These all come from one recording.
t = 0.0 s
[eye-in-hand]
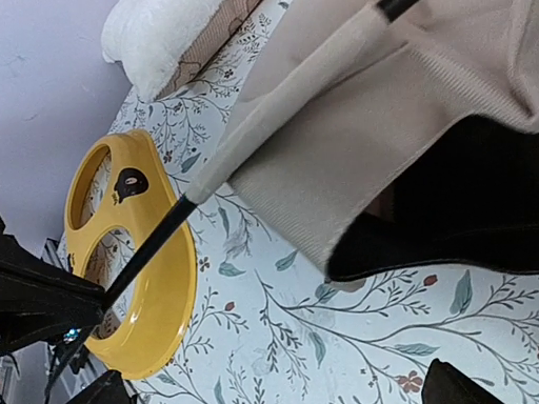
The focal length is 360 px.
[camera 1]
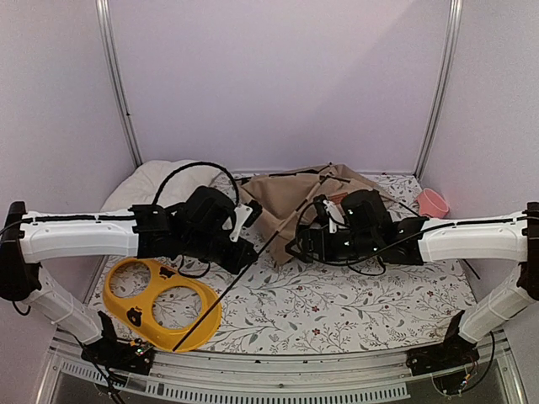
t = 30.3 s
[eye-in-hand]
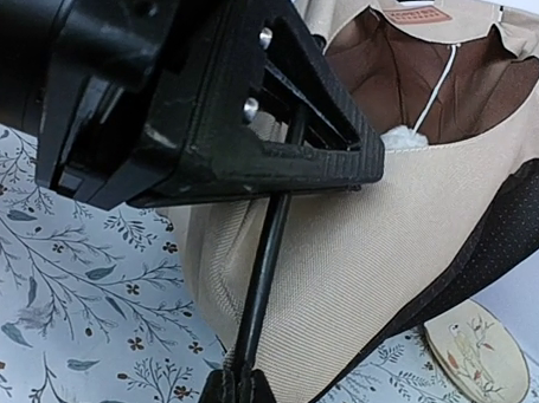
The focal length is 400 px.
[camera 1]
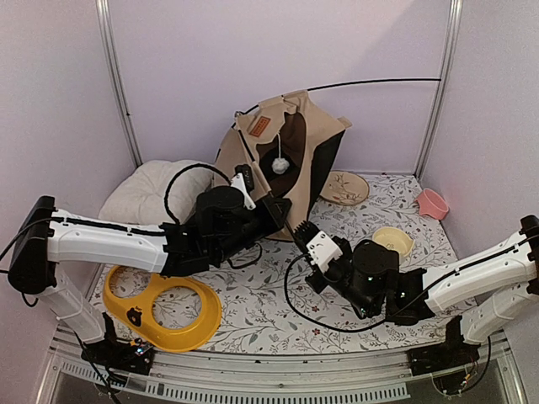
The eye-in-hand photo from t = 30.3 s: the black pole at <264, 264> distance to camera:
9.9 centimeters
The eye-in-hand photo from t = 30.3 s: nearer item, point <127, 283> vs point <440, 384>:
Point <127, 283>
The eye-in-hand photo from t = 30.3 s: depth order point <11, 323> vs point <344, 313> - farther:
Point <11, 323>
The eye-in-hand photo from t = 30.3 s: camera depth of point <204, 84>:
7.6 centimeters
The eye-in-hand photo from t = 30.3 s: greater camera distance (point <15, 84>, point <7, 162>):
Point <7, 162>
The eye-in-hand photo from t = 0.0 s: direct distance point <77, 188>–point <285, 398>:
45.3 centimeters
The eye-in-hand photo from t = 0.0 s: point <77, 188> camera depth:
51.6 centimeters
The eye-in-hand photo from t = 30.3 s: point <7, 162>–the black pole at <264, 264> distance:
45.4 centimeters
